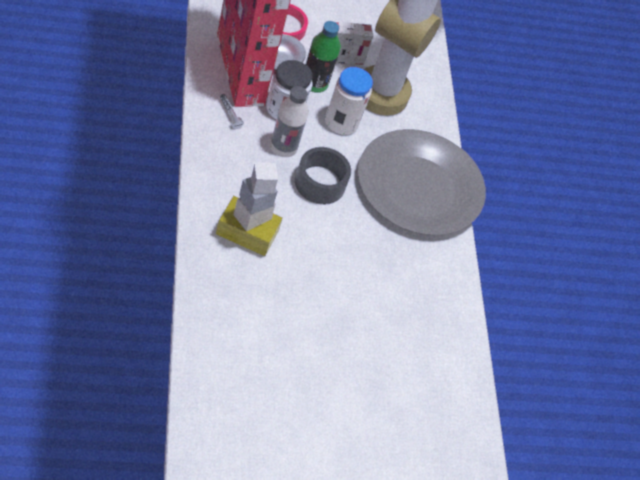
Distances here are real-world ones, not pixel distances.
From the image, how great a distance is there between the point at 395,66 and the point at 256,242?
0.448 meters

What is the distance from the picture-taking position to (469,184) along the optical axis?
6.514 ft

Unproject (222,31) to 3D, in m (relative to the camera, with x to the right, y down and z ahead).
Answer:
(-0.187, -0.399, 2.035)

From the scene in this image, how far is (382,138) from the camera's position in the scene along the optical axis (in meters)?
1.995

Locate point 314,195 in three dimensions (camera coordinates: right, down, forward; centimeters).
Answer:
(-1.0, -7.9, 188.4)

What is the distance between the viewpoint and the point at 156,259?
282.7cm

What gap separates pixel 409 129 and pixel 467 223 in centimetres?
22.8

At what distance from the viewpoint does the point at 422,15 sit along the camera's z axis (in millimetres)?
1877

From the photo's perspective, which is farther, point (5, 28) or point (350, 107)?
point (5, 28)

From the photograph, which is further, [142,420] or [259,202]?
[142,420]

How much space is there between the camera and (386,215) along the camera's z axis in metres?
1.892

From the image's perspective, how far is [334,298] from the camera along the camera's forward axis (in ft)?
5.893

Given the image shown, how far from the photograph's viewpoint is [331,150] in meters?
1.916

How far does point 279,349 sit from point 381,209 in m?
0.342

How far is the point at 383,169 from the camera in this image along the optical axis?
6.473 feet

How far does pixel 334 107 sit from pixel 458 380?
55.6cm

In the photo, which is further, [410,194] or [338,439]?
[410,194]
